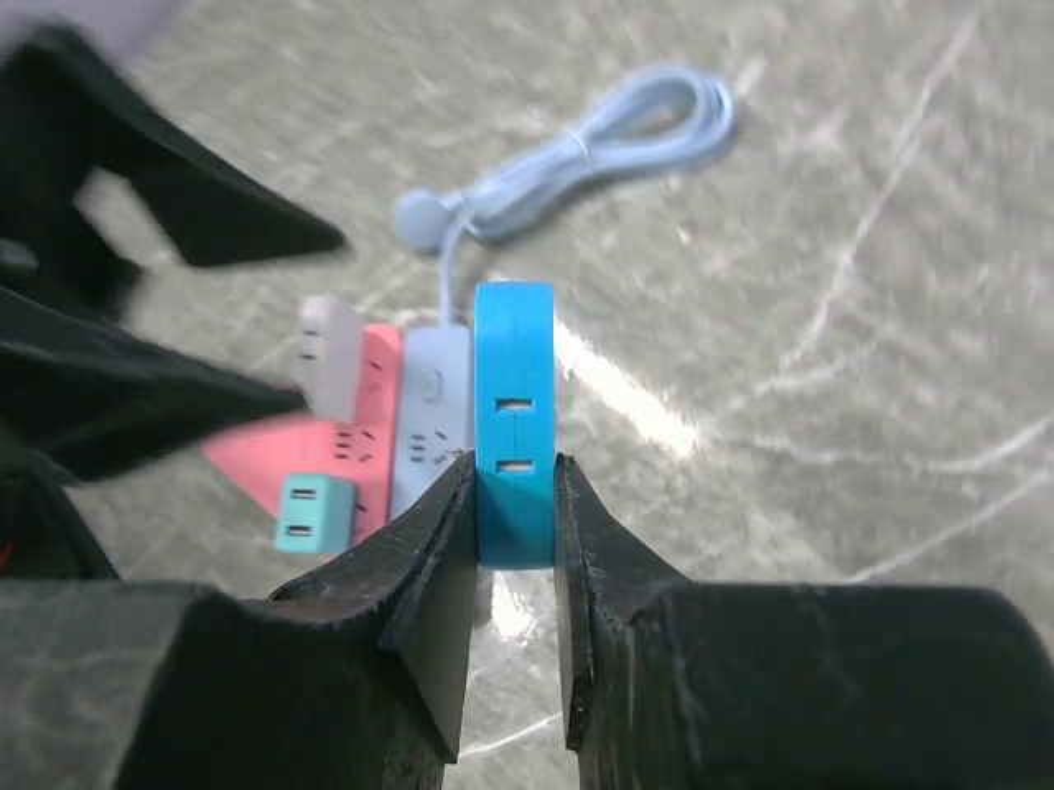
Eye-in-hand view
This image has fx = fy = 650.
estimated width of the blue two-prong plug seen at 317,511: 0.04 m
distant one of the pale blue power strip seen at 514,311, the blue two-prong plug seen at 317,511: The blue two-prong plug
